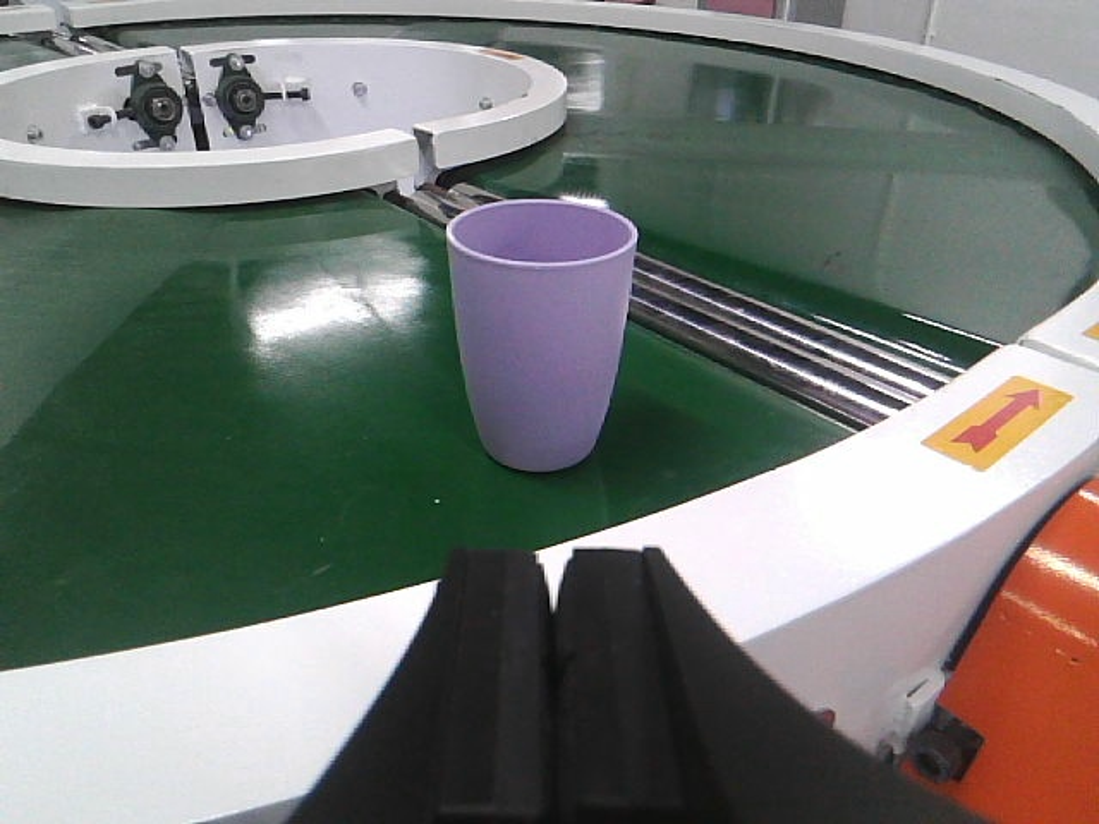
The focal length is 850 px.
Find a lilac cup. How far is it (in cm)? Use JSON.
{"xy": [541, 332], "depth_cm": 32.5}
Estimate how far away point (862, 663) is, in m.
0.287
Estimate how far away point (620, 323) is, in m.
0.347
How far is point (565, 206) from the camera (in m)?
0.374
